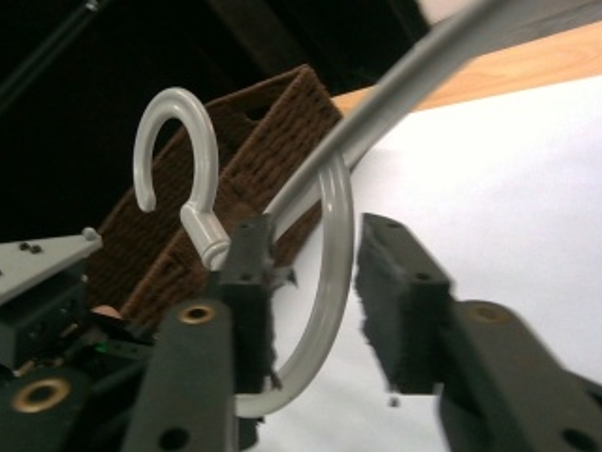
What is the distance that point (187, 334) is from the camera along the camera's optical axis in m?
0.067

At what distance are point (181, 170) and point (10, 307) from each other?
0.426 metres

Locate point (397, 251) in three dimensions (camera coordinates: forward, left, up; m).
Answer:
(0.087, -0.020, -0.005)

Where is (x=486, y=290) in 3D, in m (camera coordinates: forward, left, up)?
(0.271, -0.120, -0.042)

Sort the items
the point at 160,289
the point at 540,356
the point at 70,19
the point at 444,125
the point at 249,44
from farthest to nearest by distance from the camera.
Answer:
1. the point at 249,44
2. the point at 70,19
3. the point at 444,125
4. the point at 160,289
5. the point at 540,356

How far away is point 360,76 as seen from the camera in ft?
4.525

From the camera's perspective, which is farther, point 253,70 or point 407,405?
point 253,70

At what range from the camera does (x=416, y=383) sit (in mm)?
81

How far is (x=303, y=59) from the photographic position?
1.350 meters

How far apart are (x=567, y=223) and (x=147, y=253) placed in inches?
18.94

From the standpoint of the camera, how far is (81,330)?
196mm

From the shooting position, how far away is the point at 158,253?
1.853 feet

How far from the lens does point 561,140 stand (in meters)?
0.302

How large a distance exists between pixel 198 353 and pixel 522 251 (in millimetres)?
262

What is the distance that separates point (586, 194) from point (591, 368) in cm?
11.2

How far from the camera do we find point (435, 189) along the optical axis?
354 millimetres

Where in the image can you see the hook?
(204,157)

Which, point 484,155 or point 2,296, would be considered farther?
point 484,155
